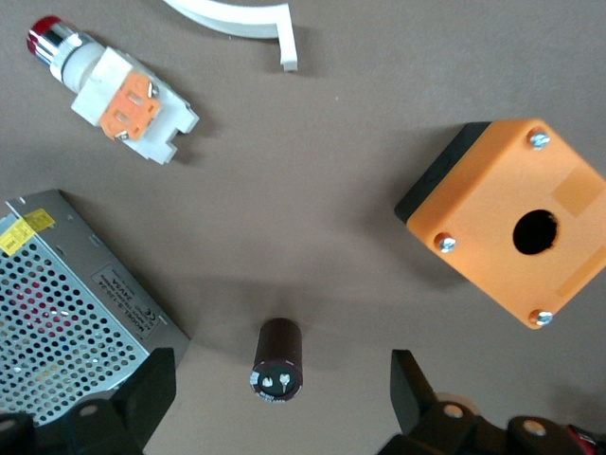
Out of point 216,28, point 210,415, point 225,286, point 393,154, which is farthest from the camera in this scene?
point 210,415

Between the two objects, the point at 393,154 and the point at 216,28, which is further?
the point at 393,154

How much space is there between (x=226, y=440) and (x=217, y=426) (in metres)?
0.015

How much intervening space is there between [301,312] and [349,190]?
0.087 m

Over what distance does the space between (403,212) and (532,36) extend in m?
0.119

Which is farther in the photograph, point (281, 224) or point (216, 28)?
point (281, 224)

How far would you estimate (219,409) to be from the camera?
0.870ft

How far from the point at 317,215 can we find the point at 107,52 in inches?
5.42

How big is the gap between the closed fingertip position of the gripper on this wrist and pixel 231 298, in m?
0.088

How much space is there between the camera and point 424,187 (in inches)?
8.12

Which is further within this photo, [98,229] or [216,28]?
[98,229]

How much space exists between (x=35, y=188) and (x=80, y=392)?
125 mm

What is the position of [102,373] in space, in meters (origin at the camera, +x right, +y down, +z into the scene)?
(-0.117, 0.082, 0.210)

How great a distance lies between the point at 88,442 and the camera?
0.088 m

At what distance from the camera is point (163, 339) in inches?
8.82

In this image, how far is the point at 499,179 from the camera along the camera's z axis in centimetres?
15.9

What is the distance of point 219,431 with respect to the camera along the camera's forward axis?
0.271 metres

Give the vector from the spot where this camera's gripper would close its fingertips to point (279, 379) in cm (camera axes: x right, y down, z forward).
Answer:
(-0.4, 2.0, 4.0)

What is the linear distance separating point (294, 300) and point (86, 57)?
0.176 metres

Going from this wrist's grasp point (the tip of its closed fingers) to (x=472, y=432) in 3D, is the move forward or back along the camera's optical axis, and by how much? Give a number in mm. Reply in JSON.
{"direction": "back", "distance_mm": 67}

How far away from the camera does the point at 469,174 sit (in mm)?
168

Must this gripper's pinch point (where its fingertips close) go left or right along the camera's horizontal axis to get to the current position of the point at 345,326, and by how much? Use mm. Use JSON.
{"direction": "right", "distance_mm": 37}

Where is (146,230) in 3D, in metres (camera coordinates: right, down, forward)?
(-0.099, 0.000, 0.228)

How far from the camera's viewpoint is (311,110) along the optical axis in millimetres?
210

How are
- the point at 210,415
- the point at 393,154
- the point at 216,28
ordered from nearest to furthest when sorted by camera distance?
the point at 216,28, the point at 393,154, the point at 210,415

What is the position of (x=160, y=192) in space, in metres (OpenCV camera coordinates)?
(-0.088, -0.023, 0.221)

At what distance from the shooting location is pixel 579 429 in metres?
0.271
